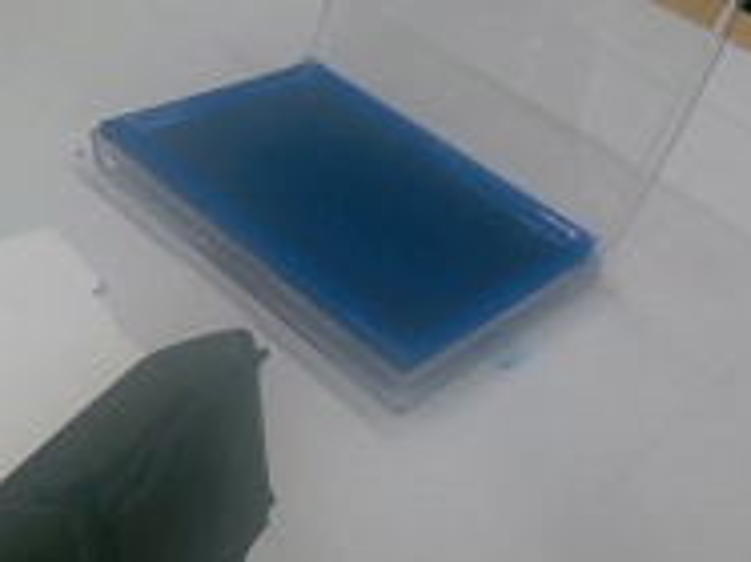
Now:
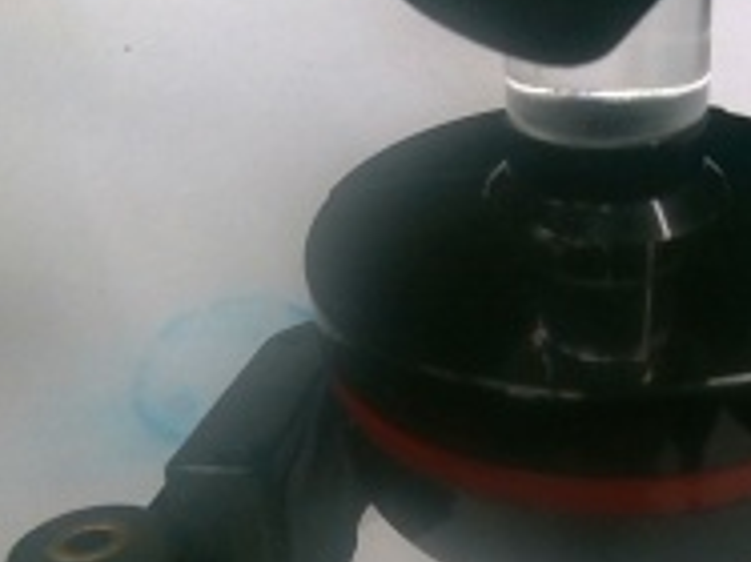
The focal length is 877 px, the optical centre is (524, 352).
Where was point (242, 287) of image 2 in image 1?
out of view
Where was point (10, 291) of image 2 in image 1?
out of view
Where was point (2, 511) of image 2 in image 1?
out of view
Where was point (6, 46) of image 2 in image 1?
out of view
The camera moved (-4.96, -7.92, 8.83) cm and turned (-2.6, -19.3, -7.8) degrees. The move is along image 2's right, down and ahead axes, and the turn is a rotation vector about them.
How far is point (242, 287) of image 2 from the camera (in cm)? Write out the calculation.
Same point in image 1: out of view, so can't triangulate
Depth by eye ≈ 21.5 cm
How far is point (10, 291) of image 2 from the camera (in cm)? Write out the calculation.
Same point in image 1: out of view, so can't triangulate
Depth by eye ≈ 21.1 cm
